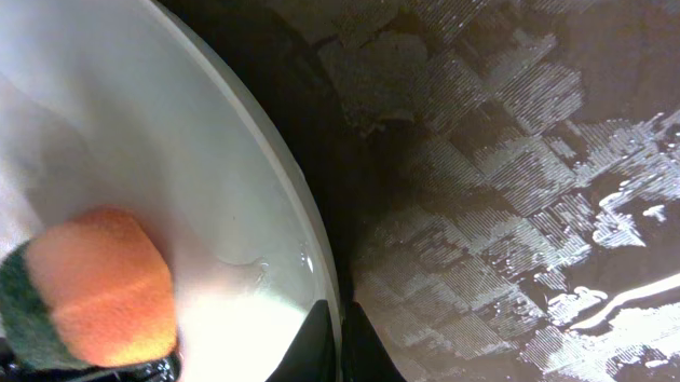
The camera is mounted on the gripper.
Query: How far does the camera sit from point (53, 337)? Tell me briefly.
Result: Somewhere near 3.7 inches.
Query: how far away is the sponge located at (92, 288) from the camera in this shot
Tell me briefly.
Result: Its depth is about 3.8 inches.
Query: Camera distance of the wet tray located at (513, 181)? Tell me briefly.
Result: Depth: 3.1 inches.
Query: Who's closer to the camera, point (113, 24) or point (280, 302)? Tell me briefly.
Result: Point (113, 24) is closer.
Query: Which one is less deep in the scene, point (578, 63) or point (196, 187)? Tell me briefly.
Result: That's point (578, 63).
Query: Q: distance between the sponge located at (92, 288) and the wet tray located at (513, 181)? Tell me briefly.
Result: About 4.5 inches, straight-line.
